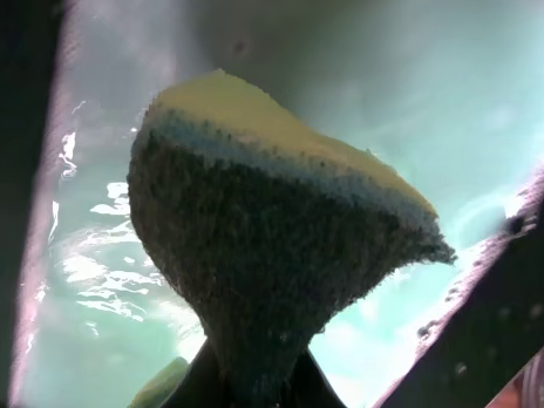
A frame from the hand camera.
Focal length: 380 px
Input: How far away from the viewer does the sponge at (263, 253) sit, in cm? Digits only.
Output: 6.4
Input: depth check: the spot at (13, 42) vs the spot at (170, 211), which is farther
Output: spot at (13, 42)
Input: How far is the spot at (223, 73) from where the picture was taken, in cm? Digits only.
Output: 11.6
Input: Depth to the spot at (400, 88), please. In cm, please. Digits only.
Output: 12.3
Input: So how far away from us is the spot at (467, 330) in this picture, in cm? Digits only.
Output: 17.3
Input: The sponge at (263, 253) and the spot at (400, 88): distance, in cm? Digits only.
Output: 8.6
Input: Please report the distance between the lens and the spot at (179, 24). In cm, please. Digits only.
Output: 11.0
